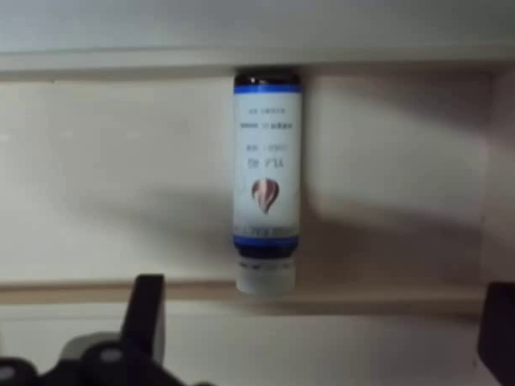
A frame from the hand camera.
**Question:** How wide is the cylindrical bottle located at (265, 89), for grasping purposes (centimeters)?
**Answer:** 2.2 centimeters or so.

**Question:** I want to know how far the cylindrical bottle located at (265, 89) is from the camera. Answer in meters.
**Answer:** I'd estimate 0.209 meters.

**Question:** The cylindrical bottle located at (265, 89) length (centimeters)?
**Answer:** 7.8 centimeters or so.

